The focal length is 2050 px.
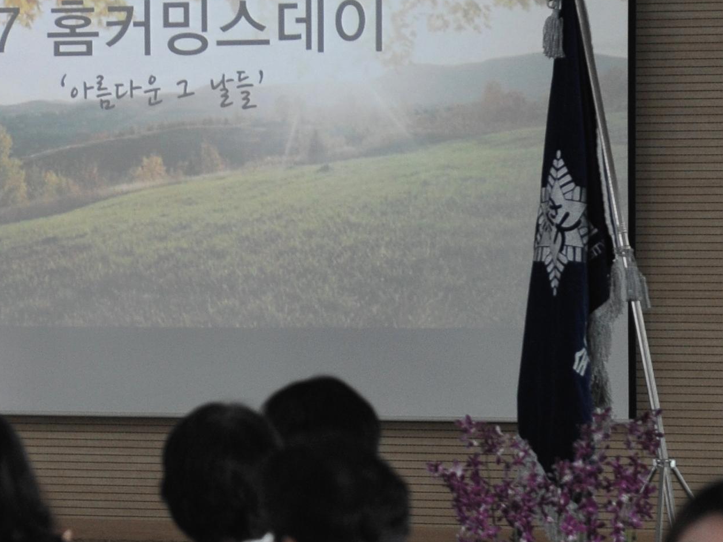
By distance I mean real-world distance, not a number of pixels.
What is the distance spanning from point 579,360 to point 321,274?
3171 mm

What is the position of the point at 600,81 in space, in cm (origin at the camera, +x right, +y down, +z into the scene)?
(94, -76, 847)

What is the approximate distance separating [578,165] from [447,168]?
9.62 ft

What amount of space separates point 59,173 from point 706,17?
9.03ft

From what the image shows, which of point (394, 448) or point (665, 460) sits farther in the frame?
point (394, 448)

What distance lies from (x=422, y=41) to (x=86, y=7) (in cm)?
142

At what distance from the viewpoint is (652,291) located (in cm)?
882

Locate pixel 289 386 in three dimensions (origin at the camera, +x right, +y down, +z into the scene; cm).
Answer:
(-16, 25, 452)

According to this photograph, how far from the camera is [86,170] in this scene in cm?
879

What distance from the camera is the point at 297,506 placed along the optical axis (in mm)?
2758

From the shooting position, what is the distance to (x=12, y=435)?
3.38 metres

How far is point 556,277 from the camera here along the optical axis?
18.8 ft

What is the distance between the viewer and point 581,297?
5722 mm

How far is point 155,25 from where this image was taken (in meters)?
8.70

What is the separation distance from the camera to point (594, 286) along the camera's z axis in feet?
18.9

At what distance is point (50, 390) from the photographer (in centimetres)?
881

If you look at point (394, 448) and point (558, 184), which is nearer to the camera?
point (558, 184)

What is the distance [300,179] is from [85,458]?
1521 millimetres

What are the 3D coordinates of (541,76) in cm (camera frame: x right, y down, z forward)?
(72, -80, 865)

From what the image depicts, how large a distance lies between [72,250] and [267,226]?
853 millimetres
